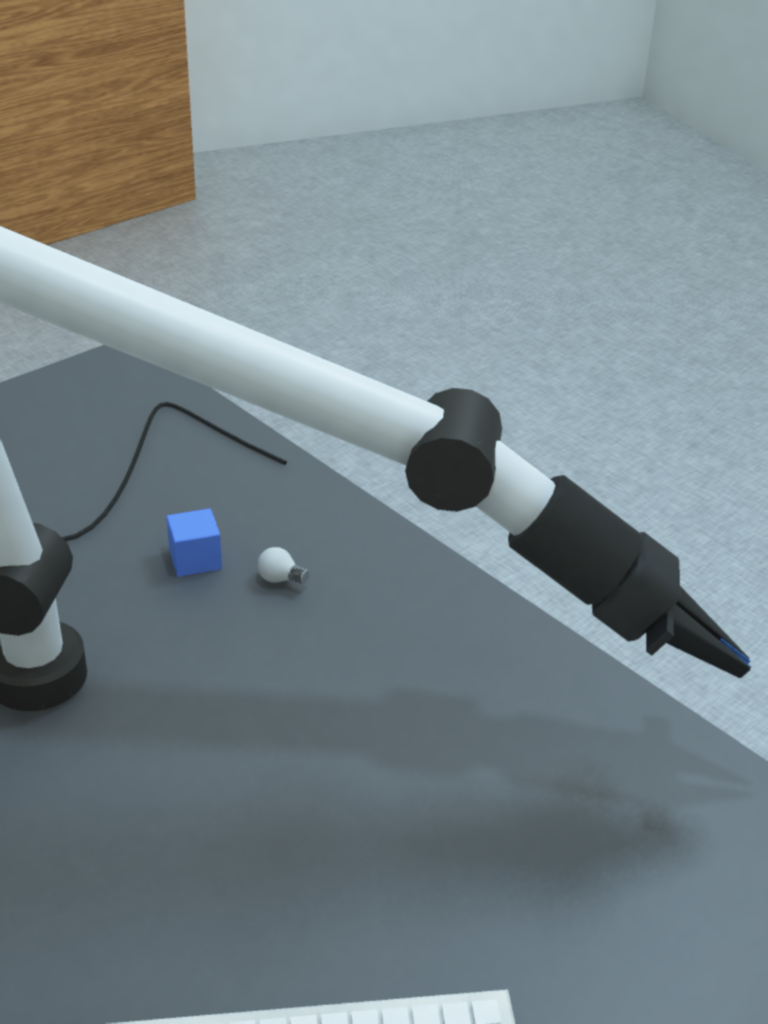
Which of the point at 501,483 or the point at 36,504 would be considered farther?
the point at 36,504

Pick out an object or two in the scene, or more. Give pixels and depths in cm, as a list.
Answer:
- block (194, 542): 116.5 cm

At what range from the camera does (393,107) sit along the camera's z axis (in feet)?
14.08

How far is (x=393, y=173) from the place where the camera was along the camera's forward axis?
13.192 feet

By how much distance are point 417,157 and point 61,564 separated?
334.4cm

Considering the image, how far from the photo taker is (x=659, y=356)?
315.9 centimetres

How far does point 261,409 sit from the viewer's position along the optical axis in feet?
9.57

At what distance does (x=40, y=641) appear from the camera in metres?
1.02

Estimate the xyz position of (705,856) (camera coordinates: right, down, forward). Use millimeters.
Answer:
(231, 248, 947)

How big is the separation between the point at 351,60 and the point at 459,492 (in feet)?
11.64

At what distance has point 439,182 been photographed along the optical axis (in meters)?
3.98

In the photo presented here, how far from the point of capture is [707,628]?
943mm

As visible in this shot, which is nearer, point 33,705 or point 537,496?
point 537,496

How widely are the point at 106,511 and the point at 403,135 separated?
3282 mm

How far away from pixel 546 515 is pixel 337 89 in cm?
356.3

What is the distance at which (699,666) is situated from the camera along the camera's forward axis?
7.502 ft

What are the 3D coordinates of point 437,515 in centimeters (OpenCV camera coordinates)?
(10.6, 0.7, 261.9)

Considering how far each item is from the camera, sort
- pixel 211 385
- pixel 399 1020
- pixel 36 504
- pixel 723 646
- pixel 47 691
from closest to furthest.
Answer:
pixel 399 1020
pixel 211 385
pixel 723 646
pixel 47 691
pixel 36 504
